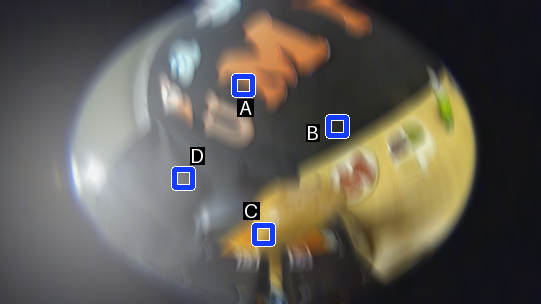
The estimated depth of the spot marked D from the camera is 731 millimeters.
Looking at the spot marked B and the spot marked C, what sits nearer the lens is the spot marked C.
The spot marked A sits 464 millimeters from the camera.
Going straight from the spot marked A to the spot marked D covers 710 millimeters.
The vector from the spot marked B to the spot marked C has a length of 556 millimeters.
